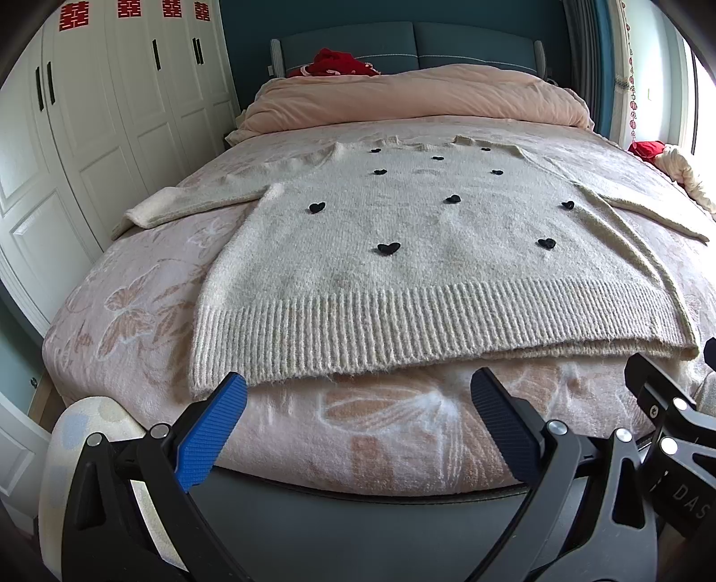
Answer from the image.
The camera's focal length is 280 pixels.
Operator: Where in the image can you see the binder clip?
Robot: binder clip not found
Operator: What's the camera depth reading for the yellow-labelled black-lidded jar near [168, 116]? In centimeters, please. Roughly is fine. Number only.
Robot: yellow-labelled black-lidded jar not found
Operator: Distance of point [490, 229] from the lens? In centimeters, please. Roughly is fine. Number only.
Robot: 24
Operator: Check whether the distance from the camera to the cream sweater near [430, 251] is below 30 cm. (Y/N)
Robot: Y
Operator: Depth check: is point [316, 199] in front of the bed near [134, 340] from the camera's point of view? (Y/N)
Robot: N
Operator: please estimate depth for point [270, 406]
In centimeters, please. Roughly is fine. Number only.
Robot: 15
Operator: Estimate the camera's range to the pink duvet near [416, 99]. In centimeters, please. Roughly is fine. Number only.
Robot: 84
